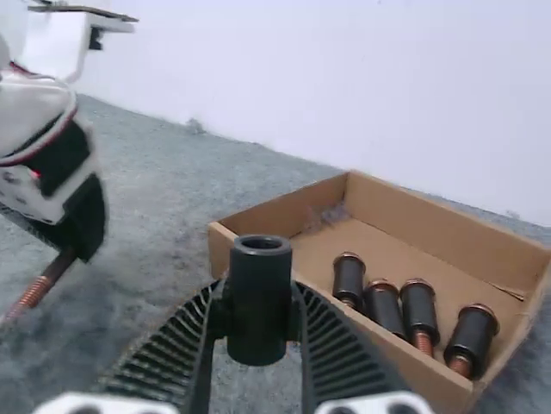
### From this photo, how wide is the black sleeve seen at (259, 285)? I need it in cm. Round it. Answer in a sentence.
The real-world width of the black sleeve seen at (259, 285) is close to 2 centimetres.

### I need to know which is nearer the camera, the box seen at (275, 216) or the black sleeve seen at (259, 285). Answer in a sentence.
Looking at the box seen at (275, 216) and the black sleeve seen at (259, 285), the camera sits closer to the black sleeve.

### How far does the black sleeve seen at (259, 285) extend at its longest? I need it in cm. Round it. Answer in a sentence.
The span of the black sleeve seen at (259, 285) along its longest direction is 4 centimetres.

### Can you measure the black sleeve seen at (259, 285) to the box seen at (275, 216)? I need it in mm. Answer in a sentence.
A straight line from the black sleeve seen at (259, 285) to the box seen at (275, 216) would be 199 millimetres long.

